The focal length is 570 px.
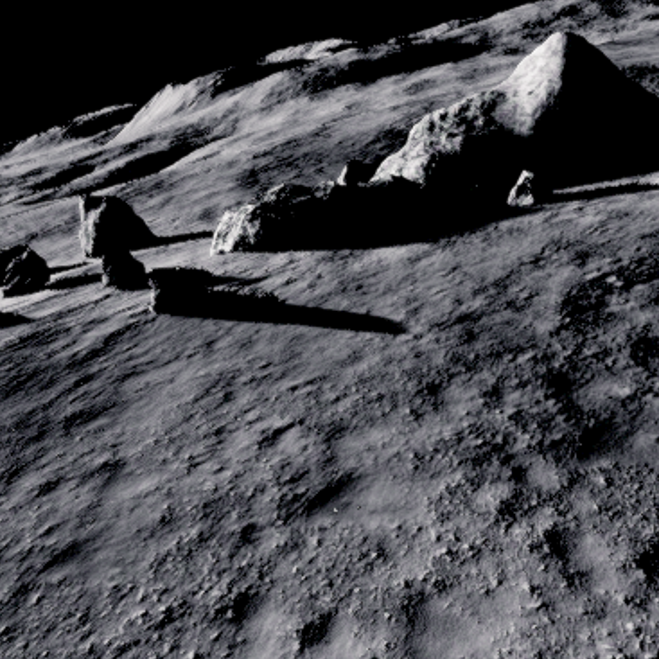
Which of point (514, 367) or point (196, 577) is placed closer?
point (196, 577)

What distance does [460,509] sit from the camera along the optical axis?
837 centimetres

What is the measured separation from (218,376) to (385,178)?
1750 cm

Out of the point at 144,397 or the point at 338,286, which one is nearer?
the point at 144,397

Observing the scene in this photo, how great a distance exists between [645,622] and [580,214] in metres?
15.9

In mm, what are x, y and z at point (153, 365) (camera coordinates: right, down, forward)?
(-4383, 899, 13641)

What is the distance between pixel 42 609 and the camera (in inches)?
281

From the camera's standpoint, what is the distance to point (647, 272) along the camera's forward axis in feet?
49.5

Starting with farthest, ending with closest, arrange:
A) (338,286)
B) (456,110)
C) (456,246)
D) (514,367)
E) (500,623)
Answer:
(456,110), (456,246), (338,286), (514,367), (500,623)

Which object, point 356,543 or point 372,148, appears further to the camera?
point 372,148

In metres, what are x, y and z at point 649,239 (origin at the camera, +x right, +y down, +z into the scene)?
(8.11, -2.19, 17.03)

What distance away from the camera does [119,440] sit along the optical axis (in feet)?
35.4

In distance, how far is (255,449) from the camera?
10101 mm

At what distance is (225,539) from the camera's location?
813 cm

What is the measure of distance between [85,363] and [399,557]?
1008 cm

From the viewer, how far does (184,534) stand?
8.30 meters

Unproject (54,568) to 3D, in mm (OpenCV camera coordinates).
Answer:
(-4163, 3619, 7819)

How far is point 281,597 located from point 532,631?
2922mm

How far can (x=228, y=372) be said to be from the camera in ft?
42.2

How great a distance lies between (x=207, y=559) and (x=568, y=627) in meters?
4.53

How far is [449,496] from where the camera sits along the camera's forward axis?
8.62 m

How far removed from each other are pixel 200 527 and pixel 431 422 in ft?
14.5

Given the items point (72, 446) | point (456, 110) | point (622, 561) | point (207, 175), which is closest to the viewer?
point (622, 561)
